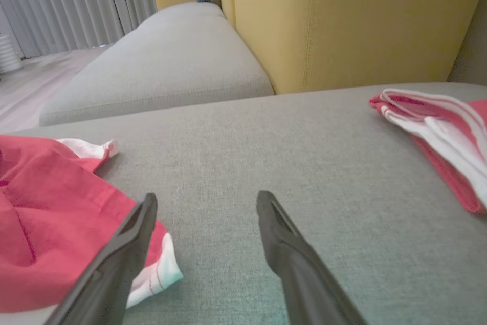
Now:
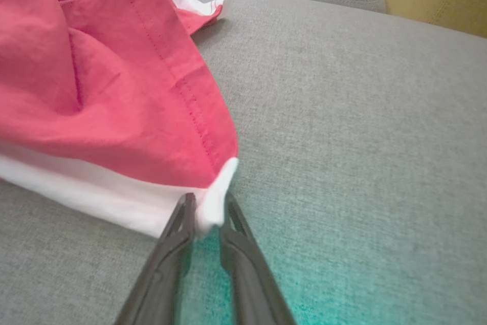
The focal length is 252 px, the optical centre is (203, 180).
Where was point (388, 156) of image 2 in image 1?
[238, 240]
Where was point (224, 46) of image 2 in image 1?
[114, 180]
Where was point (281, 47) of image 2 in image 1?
[159, 167]
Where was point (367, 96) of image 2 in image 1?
[223, 190]
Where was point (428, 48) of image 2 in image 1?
[278, 126]
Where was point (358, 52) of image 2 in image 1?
[219, 152]
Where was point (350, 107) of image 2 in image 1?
[210, 205]
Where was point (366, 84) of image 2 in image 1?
[223, 179]
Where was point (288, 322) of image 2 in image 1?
on the gripper
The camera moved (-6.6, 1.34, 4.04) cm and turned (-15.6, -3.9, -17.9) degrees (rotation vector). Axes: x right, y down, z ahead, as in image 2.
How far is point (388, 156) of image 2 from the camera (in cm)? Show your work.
Match in image 1: (238, 240)
Lens distortion: small
Without the rotation = (238, 240) rotated by (15.6, 3.9, 17.9) degrees = (245, 182)
Disparity in x = 245 - 388 = -143 px
Pixels from centre = 245 - 203 = 42 px
Depth = (focal length * move right - pixels from centre * move ahead) / disparity = (252 * (-6.6) - 42 * 4.04) / (-143) = (-1663.2 - 169.68) / (-143) = -1832.88 / (-143) = 12.8 cm
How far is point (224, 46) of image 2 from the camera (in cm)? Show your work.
Match in image 1: (114, 180)
Lens distortion: small
Without the rotation = (114, 180) rotated by (15.6, 3.9, 17.9) degrees = (144, 85)
Disparity in x = 144 - 224 = -80 px
Pixels from centre = 144 - 203 = -59 px
Depth = (focal length * move right - pixels from centre * move ahead) / disparity = (252 * (-6.6) - (-59) * 4.04) / (-80) = (-1663.2 - (-238.36)) / (-80) = -1424.84 / (-80) = 17.8 cm
